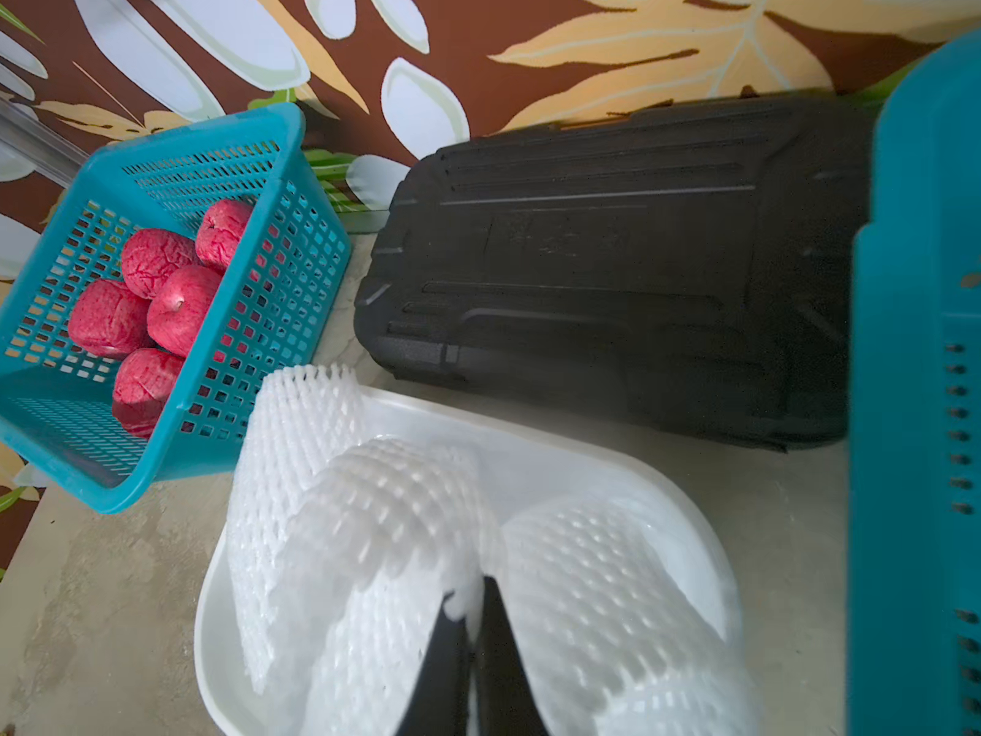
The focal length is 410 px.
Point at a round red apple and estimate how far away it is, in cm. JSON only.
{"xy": [178, 310], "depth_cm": 32.3}
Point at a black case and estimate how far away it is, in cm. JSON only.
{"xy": [615, 269], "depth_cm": 18.4}
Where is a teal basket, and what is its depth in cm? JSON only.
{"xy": [35, 387], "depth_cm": 40.4}
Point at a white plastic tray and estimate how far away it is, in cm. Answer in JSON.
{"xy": [538, 466], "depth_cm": 17.3}
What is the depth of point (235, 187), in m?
0.37
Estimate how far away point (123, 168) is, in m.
0.42
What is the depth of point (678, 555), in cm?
14.4
